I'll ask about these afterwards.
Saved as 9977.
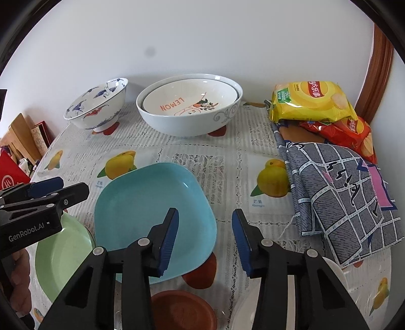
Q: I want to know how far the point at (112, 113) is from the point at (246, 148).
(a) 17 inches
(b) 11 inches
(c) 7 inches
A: b
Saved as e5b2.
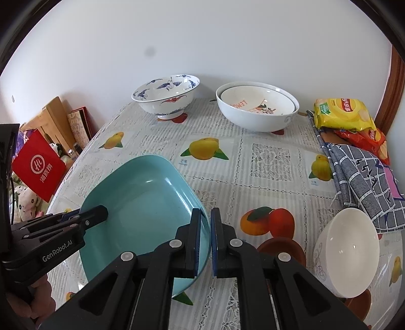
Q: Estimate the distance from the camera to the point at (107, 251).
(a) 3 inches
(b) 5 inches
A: b
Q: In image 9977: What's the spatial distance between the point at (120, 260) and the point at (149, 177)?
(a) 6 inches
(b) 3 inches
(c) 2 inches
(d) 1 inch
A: a
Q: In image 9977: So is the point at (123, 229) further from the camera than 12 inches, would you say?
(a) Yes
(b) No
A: b
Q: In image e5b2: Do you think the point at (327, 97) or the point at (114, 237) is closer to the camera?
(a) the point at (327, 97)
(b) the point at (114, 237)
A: b
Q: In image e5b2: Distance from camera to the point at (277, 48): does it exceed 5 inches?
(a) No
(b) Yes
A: b
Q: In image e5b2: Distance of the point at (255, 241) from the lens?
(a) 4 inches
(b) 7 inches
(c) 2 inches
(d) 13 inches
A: b
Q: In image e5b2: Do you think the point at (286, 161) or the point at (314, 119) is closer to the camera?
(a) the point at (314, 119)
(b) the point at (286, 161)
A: b
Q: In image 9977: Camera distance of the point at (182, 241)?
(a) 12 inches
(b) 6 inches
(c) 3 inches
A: b
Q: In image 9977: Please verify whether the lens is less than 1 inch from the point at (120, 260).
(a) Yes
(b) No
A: b
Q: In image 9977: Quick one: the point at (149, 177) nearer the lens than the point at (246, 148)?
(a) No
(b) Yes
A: b
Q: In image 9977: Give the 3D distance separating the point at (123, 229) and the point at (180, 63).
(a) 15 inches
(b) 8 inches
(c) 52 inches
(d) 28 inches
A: a
